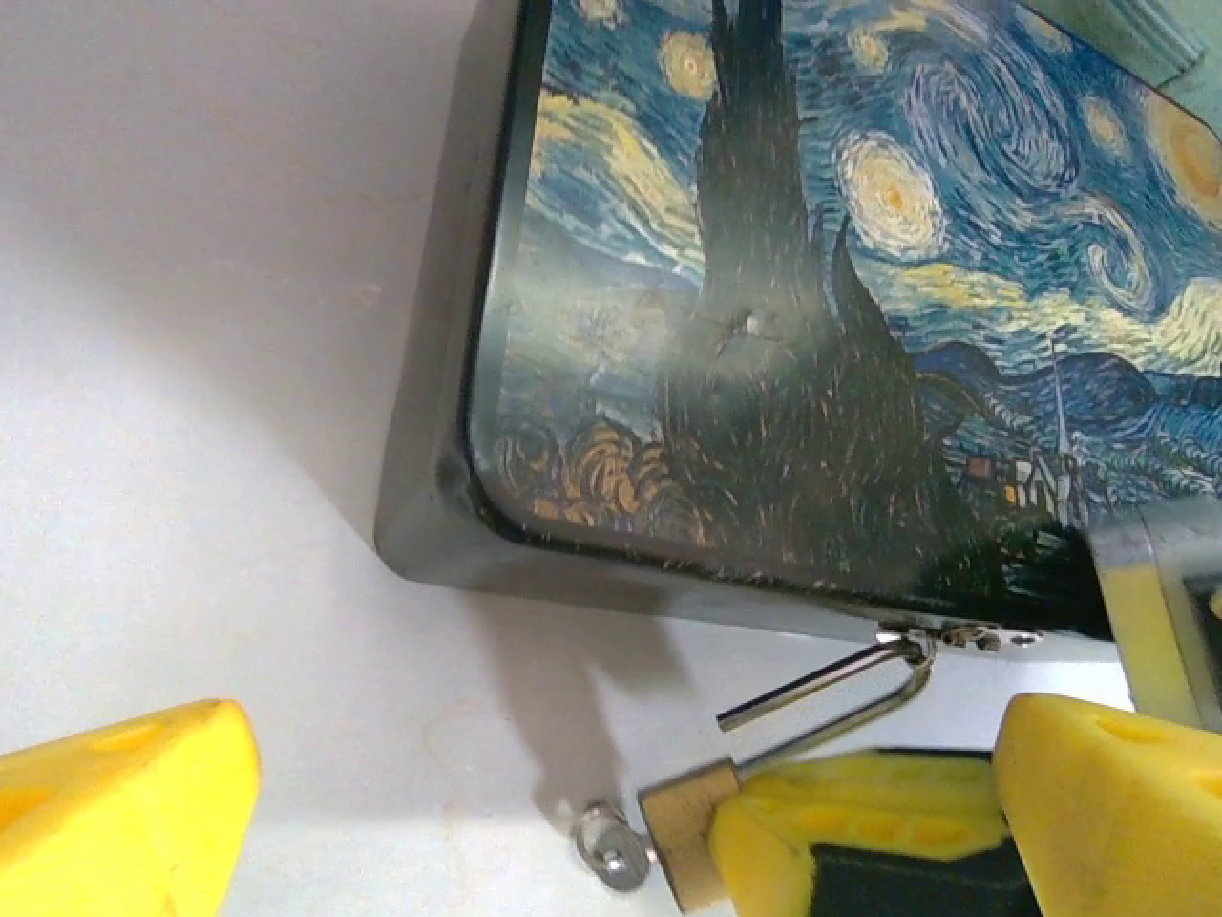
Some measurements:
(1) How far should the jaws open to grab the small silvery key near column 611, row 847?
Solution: 1.4 cm
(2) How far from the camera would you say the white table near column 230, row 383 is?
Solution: 18.0 cm
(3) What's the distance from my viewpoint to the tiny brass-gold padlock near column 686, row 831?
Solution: 17.1 cm
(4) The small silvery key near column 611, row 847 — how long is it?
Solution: 2.6 cm
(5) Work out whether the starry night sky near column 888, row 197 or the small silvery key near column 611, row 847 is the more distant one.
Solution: the small silvery key
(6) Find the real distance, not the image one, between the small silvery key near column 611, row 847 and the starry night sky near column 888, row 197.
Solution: 17.4 cm
